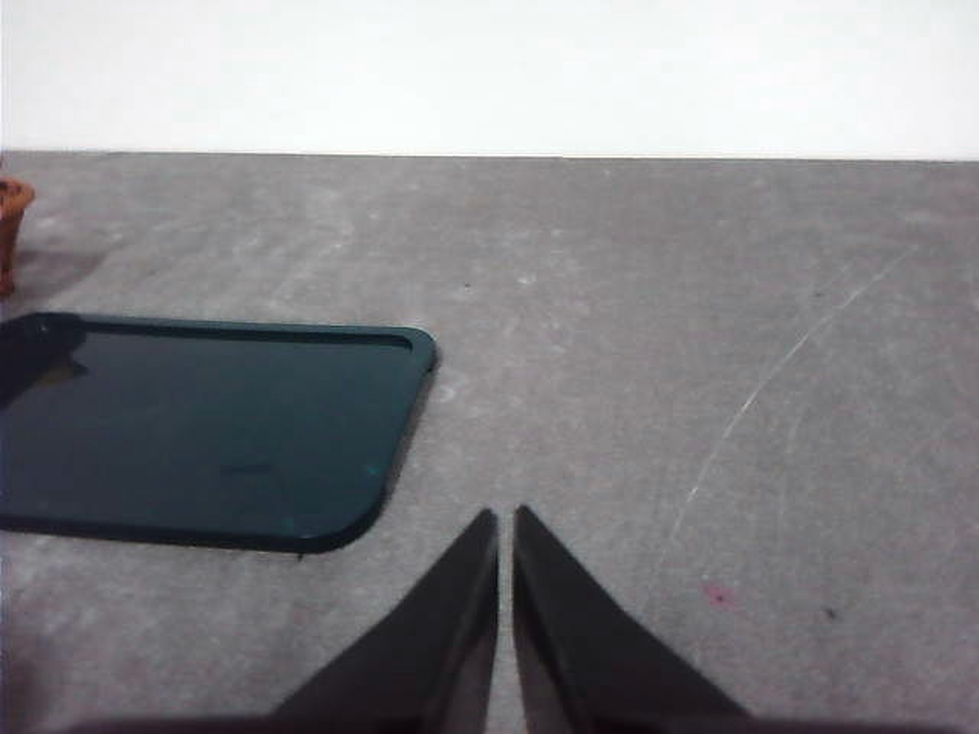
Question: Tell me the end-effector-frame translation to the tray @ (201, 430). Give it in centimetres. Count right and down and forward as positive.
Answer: -14.5, 7.7, 19.5

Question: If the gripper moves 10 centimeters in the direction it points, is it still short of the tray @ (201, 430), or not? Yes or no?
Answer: Yes.

